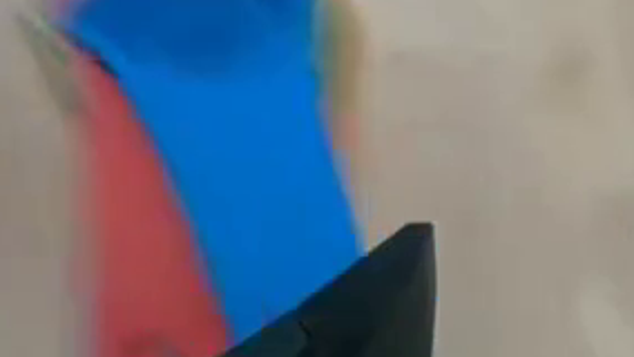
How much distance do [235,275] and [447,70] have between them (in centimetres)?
13.4

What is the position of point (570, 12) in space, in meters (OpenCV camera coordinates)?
(0.101, -0.066, 0.275)

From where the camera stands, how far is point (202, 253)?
15.7cm

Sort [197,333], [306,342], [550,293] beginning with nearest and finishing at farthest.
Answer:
1. [306,342]
2. [197,333]
3. [550,293]

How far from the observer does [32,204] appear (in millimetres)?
234

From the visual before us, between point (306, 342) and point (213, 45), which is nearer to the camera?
point (306, 342)

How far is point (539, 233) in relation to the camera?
22.6 cm

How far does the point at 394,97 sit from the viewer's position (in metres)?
0.253

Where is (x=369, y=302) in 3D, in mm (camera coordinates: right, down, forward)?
(6, 13, 80)

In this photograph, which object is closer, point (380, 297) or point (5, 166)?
point (380, 297)

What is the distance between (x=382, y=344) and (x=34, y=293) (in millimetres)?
167

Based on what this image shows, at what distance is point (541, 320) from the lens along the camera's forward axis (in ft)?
0.694

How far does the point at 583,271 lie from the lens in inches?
8.62

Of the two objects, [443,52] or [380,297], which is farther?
[443,52]

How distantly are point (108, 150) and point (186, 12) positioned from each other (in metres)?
0.038

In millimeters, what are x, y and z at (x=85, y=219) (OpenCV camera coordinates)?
(-65, 11, 232)

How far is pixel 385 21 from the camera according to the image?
0.271m

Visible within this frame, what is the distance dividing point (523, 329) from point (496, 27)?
119 millimetres

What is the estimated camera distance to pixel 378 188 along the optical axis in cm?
23.5

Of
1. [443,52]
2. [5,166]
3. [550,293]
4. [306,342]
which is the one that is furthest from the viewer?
[443,52]

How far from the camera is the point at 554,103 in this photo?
0.827ft

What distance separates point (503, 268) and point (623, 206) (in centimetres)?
4.9

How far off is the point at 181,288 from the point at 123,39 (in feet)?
0.192
